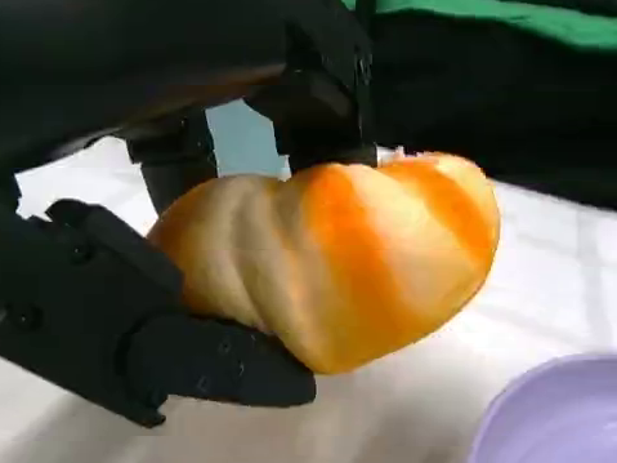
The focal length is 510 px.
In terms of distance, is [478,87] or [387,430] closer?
[387,430]

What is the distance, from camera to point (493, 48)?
57.3 centimetres

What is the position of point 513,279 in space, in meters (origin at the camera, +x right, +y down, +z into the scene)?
(0.113, 0.026, 0.283)

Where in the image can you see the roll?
(335, 254)

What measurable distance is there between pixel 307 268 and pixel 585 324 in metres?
0.209

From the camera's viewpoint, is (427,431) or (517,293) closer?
(427,431)

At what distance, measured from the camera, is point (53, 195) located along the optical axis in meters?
0.293

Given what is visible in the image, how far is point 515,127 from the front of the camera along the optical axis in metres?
0.596

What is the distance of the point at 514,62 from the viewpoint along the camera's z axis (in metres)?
0.571

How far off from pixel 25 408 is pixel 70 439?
21mm

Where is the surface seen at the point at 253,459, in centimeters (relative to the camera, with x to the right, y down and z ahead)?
(-1.8, 7.4, 16.7)

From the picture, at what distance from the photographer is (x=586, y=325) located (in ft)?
0.838

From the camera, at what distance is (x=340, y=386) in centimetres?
19.9

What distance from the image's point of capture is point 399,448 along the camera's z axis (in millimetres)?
178

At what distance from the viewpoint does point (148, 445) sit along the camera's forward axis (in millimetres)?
166

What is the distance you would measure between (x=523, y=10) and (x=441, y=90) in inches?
5.39

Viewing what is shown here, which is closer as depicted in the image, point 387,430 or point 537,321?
point 387,430

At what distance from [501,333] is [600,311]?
2.64 inches
